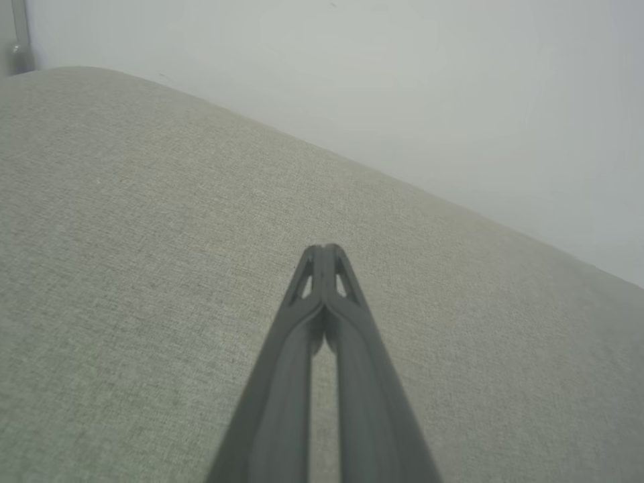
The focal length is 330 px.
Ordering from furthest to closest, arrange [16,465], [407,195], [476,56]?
[476,56], [407,195], [16,465]

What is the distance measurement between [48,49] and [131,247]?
2.475 ft

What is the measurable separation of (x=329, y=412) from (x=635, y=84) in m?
0.740

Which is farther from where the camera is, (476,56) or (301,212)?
(476,56)

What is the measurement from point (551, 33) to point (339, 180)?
0.462 metres

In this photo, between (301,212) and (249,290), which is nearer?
(249,290)

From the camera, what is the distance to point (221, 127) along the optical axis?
0.405m

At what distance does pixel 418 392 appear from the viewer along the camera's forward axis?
221mm

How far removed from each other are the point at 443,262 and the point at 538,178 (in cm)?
47.4

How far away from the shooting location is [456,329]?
272 mm

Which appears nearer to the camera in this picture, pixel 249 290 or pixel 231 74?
pixel 249 290

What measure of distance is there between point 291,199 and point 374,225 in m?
0.090

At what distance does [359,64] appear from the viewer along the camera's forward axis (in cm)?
58.8

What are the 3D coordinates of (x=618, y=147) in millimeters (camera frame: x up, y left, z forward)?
(181, -569, 589)

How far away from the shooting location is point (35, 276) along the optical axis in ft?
0.623

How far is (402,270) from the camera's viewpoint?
30.4 cm

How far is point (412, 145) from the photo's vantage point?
0.659 meters

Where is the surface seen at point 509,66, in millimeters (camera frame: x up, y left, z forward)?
(306, -326, 548)

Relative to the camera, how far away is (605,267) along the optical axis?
749 mm

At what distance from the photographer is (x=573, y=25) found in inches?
19.47

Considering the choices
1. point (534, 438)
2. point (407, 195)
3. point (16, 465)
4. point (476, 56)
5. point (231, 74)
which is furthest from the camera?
point (231, 74)

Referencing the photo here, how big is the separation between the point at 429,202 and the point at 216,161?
0.276m

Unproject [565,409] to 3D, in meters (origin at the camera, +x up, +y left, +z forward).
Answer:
(-0.131, -0.189, 0.247)
